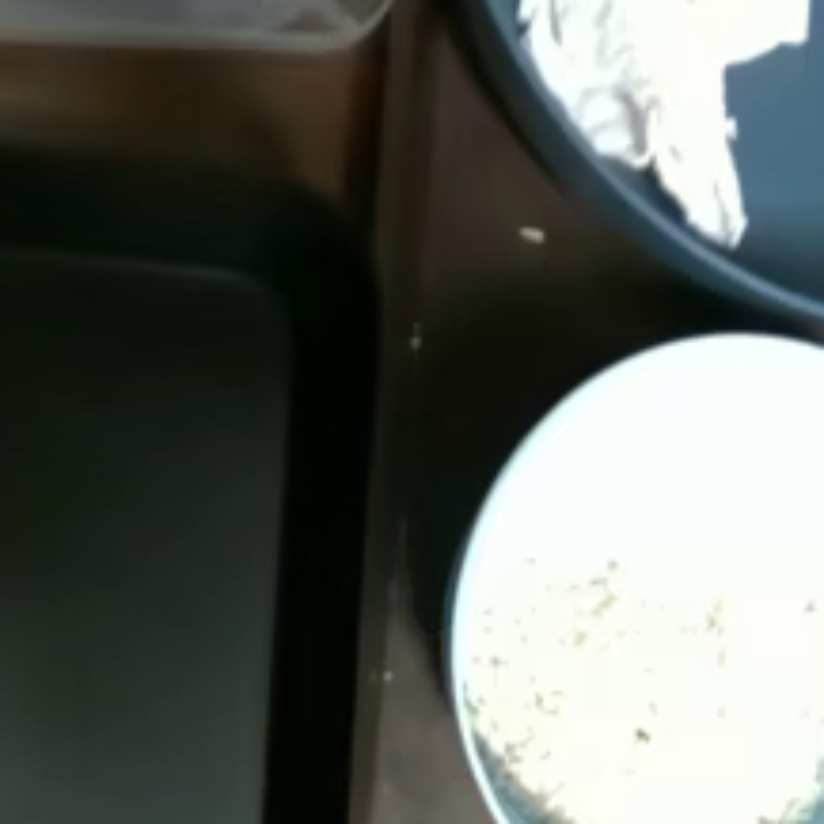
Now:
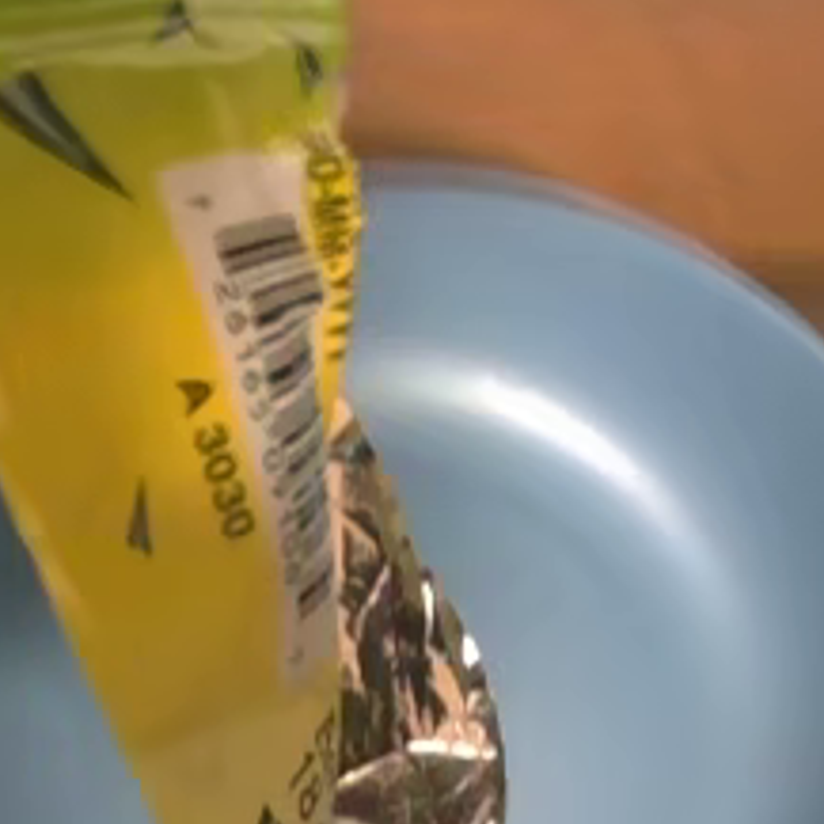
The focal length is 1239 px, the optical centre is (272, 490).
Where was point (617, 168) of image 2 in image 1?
out of view
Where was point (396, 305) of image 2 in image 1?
out of view
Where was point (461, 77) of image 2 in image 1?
out of view
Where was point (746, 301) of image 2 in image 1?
out of view
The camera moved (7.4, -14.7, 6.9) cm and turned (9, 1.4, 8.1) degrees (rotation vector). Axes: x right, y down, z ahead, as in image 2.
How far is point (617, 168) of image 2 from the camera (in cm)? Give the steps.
In image 1: out of view, so can't triangulate
Depth ≈ 29.1 cm
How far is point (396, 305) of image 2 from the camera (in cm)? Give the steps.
In image 1: out of view, so can't triangulate
Depth ≈ 25.2 cm
